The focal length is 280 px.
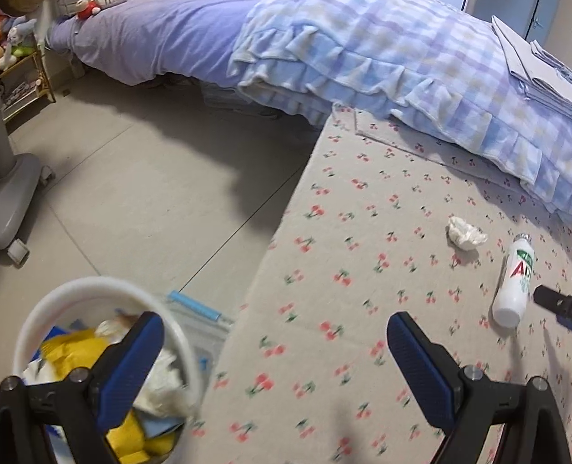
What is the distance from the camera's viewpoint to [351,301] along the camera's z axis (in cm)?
21.1

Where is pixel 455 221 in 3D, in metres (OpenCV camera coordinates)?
(0.175, -0.012, 0.251)

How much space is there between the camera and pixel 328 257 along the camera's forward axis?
0.231 metres

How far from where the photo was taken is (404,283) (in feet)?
0.734

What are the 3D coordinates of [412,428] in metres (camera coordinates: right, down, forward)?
(0.097, 0.146, 0.155)

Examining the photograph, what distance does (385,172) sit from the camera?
30.0 cm

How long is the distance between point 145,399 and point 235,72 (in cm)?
49.2

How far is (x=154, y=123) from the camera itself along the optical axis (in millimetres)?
813

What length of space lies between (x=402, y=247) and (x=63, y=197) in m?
0.845

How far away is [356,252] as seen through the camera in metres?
0.237

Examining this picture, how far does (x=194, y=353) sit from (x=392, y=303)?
16.0 centimetres

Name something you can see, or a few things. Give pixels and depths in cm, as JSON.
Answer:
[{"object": "bed", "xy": [177, 39], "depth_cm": 52.8}, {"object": "white round bin", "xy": [59, 311], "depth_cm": 19.2}, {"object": "table", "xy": [332, 234], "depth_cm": 24.5}]

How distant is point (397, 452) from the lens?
144 millimetres

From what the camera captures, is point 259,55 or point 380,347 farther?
point 259,55

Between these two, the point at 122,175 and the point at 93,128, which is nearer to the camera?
the point at 122,175

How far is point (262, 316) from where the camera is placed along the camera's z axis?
19.8cm

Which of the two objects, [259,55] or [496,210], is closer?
[496,210]

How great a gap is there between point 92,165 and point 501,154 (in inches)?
38.15
